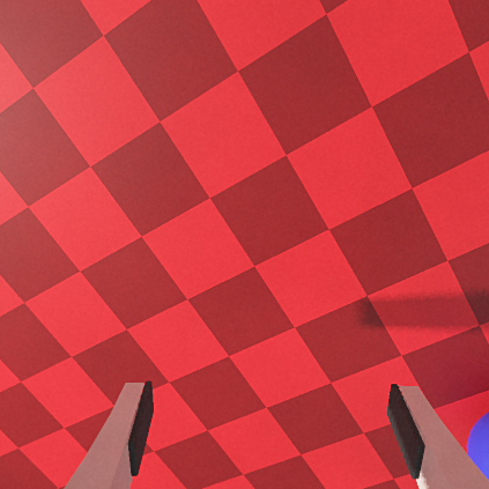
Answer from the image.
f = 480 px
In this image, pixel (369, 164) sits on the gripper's right.
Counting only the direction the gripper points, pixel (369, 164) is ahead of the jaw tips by 0.038 m.
